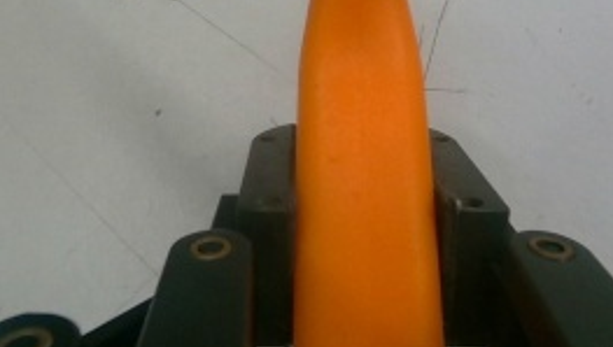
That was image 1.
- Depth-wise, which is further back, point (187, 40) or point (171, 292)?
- point (187, 40)
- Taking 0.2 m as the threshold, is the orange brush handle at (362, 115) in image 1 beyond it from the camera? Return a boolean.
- false
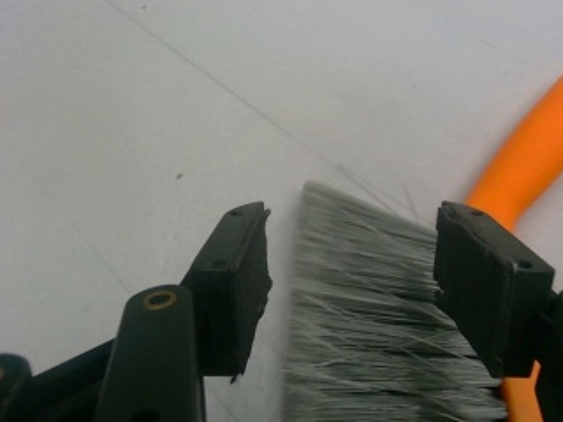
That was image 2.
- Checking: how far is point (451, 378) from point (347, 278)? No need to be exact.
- 0.05 m
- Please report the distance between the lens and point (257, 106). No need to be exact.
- 0.18 m
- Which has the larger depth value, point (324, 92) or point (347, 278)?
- point (324, 92)
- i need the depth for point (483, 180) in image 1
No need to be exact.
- 0.08 m
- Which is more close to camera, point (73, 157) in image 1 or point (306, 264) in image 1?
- point (306, 264) in image 1
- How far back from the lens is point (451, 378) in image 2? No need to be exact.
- 0.12 m
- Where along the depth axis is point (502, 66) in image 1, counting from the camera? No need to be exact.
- 0.21 m
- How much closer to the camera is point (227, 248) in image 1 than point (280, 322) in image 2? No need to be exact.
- 0.07 m
